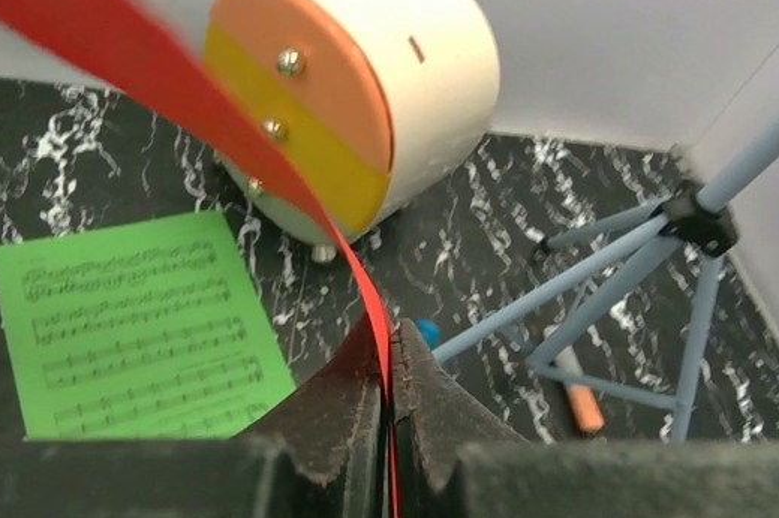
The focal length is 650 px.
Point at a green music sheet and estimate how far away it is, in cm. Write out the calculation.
Position in the image: (141, 337)
Edge pixels: (12, 358), (266, 314)
Size in the image = √((266 − 12)² + (358 − 314)²) = 258 px
Actual size ≈ 20.9 cm
Distance = focal length × actual size ÷ size in the image = 650 × 20.9 ÷ 258 = 52.7 cm
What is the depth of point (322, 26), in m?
0.48
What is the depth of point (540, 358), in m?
0.62
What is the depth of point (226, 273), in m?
0.62
